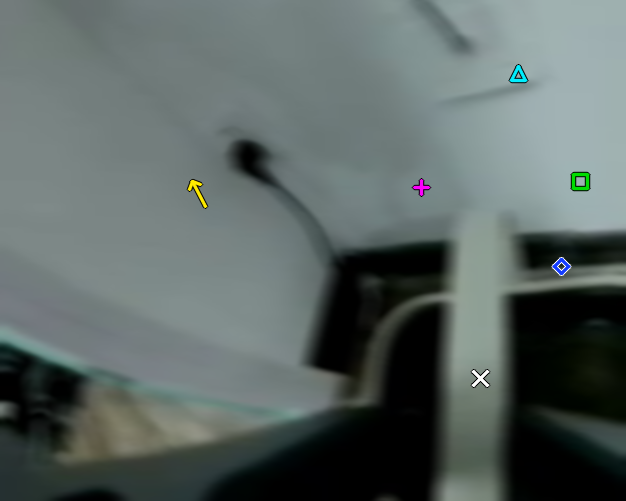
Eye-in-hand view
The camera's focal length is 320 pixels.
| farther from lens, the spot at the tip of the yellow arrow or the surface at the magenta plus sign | spot at the tip of the yellow arrow |
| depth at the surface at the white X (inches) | 3.2 |
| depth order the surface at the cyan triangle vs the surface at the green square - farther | surface at the green square |
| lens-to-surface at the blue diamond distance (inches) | 14.0 |
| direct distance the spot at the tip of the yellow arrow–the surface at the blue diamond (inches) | 19.6 |
